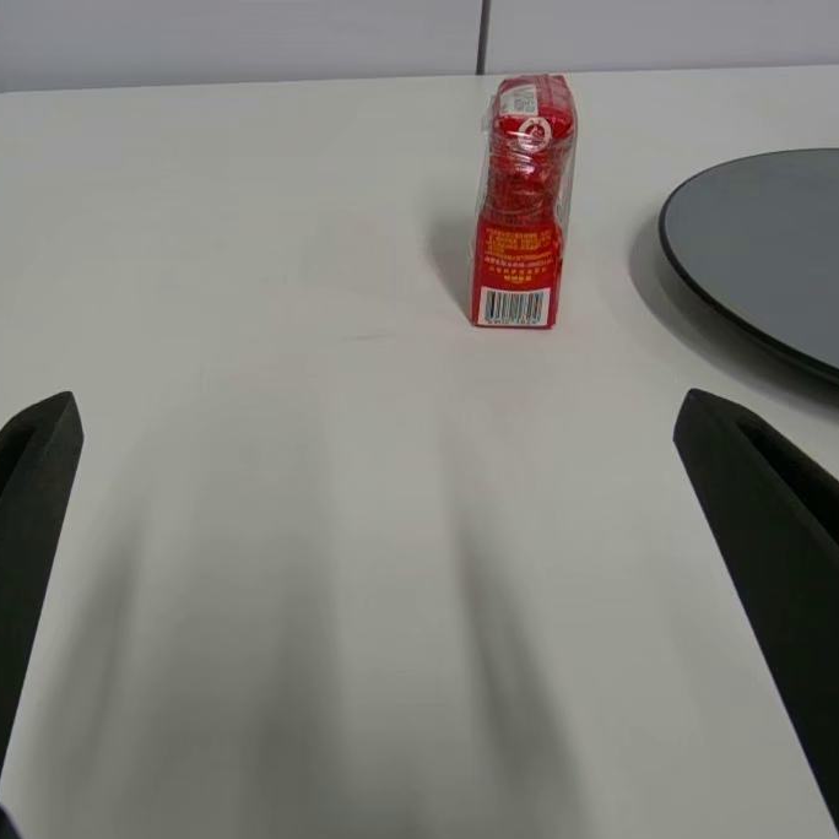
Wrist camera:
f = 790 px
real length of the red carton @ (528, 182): 9.3cm
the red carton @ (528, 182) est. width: 3.2cm
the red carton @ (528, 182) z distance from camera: 28.3cm
